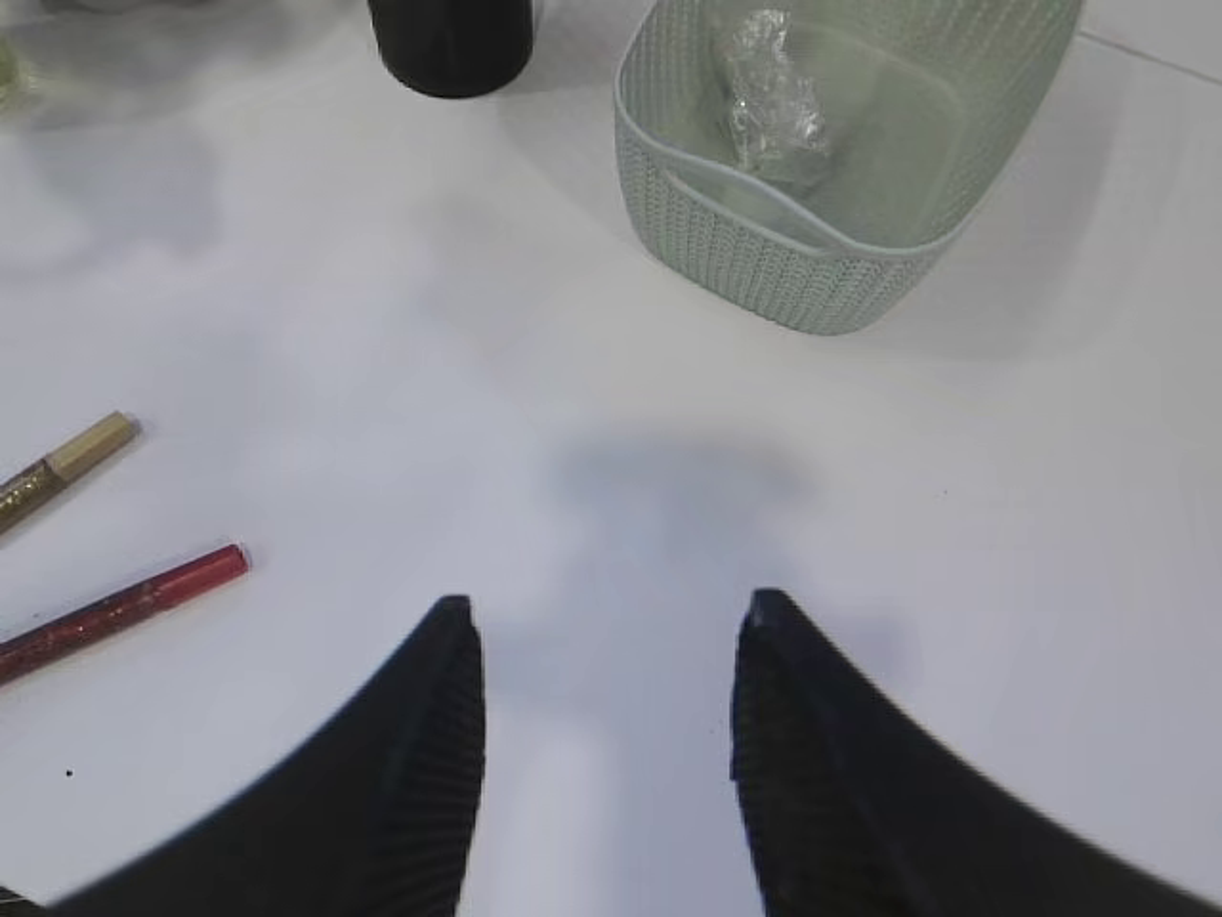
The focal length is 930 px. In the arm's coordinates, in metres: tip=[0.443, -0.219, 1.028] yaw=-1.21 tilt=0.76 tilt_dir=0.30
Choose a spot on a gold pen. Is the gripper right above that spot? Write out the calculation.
Gold pen: pixel (27, 491)
Going straight down, the gripper lands at: (557, 708)
Offset right in the image ≈ -0.209 m
Offset up in the image ≈ 0.085 m
Image right, in the arm's axes = (cos(yaw), sin(yaw)) = (cos(-1.21), sin(-1.21)) = (0.353, -0.936)
Image up, in the arm's axes = (-sin(yaw), cos(yaw)) = (0.936, 0.353)
Move = offset right * image right + offset up * image up = -0.209 * (0.353, -0.936) + 0.085 * (0.936, 0.353) = (0.006, 0.226) m
Goal = tip + move = (0.443, -0.219) + (0.006, 0.226) = (0.449, 0.007) m
Length of the move = sqrt(0.006^2 + 0.226^2) = 0.226 m
Lined up (within 0.02 m)? 0.226 >= 0.02, so no
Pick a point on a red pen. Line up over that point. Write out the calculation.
Red pen: pixel (41, 648)
Going straight down, the gripper lands at: (557, 708)
Offset right in the image ≈ -0.191 m
Offset up in the image ≈ 0.024 m
Image right, in the arm's axes = (cos(yaw), sin(yaw)) = (cos(-1.21), sin(-1.21)) = (0.353, -0.936)
Image up, in the arm's axes = (-sin(yaw), cos(yaw)) = (0.936, 0.353)
Move = offset right * image right + offset up * image up = -0.191 * (0.353, -0.936) + 0.024 * (0.936, 0.353) = (-0.045, 0.187) m
Goal = tip + move = (0.443, -0.219) + (-0.045, 0.187) = (0.398, -0.032) m
Length of the move = sqrt((-0.045)^2 + 0.187^2) = 0.192 m
Already lined up (within 0.02 m)? 0.192 >= 0.02, so no
